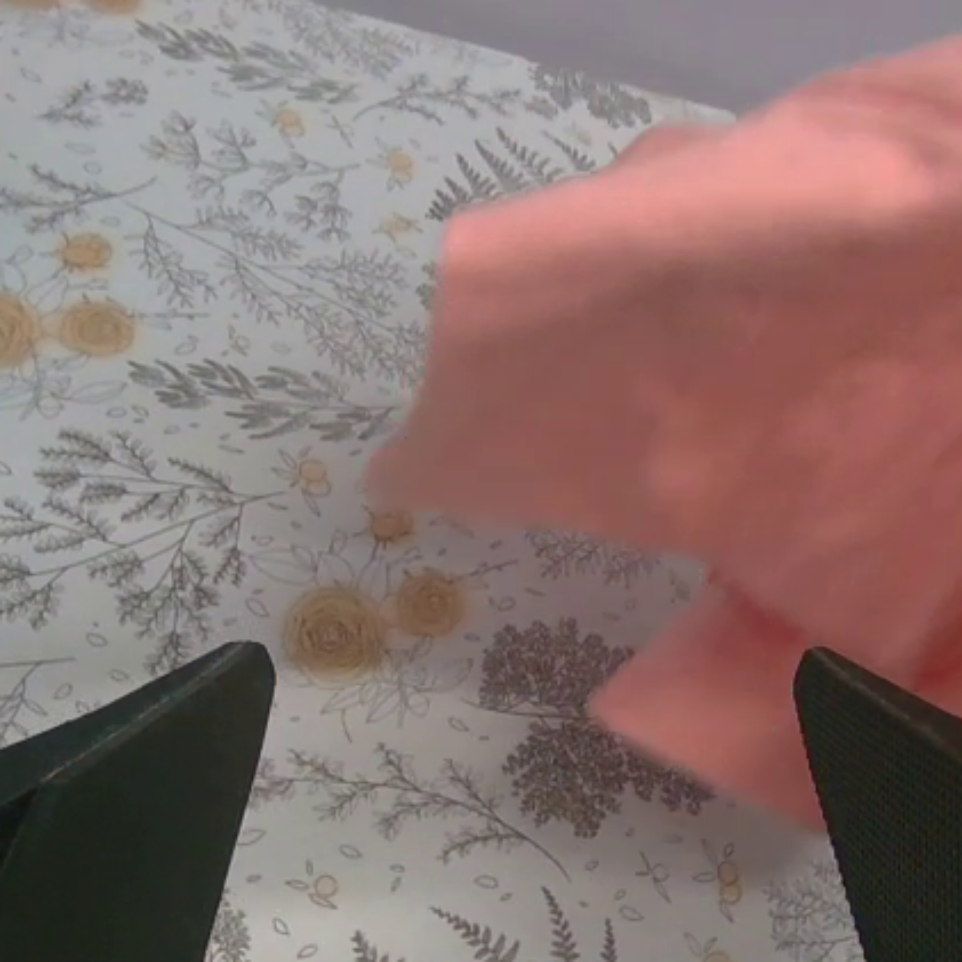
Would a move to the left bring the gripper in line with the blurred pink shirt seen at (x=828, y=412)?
No
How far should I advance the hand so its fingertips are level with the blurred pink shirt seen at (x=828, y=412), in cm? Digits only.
8.1
